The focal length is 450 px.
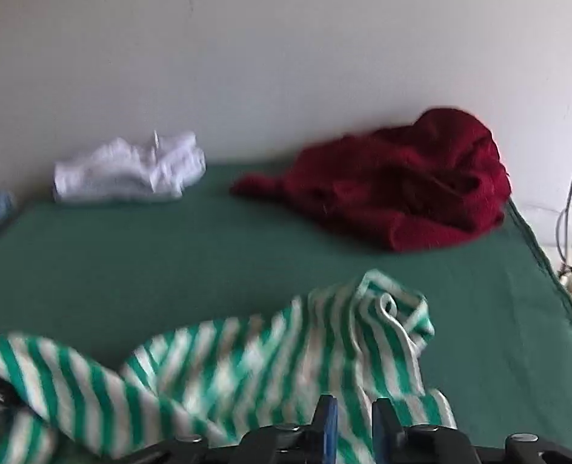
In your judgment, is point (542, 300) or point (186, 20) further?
point (186, 20)

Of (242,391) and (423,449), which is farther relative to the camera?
(242,391)

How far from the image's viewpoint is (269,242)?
53.2cm

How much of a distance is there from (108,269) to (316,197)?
0.903 ft

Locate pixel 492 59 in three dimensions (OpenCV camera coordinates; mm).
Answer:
(302, -275, 606)

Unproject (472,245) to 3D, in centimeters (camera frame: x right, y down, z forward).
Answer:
(21.3, 1.2, 49.1)

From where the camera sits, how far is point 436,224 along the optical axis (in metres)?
0.49

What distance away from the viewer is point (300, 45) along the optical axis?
2.147 ft

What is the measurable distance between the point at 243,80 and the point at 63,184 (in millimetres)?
329

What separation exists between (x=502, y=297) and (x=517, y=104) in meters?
0.38

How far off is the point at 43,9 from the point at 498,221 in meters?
0.83

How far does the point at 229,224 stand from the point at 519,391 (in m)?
0.39

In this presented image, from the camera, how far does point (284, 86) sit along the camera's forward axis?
69.3cm

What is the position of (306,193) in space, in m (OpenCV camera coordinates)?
(0.026, -0.050, 0.591)

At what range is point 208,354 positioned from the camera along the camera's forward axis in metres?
0.36

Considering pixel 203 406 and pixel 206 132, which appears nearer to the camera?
pixel 203 406

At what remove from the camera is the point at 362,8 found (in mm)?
610

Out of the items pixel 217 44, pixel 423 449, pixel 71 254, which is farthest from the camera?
pixel 217 44

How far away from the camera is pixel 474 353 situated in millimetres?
352

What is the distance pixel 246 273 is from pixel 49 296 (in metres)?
0.24

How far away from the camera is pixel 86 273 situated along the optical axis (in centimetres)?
50.9

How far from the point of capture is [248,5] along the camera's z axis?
63.4 centimetres

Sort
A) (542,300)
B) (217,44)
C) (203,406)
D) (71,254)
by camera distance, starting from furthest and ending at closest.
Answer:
(217,44)
(71,254)
(542,300)
(203,406)
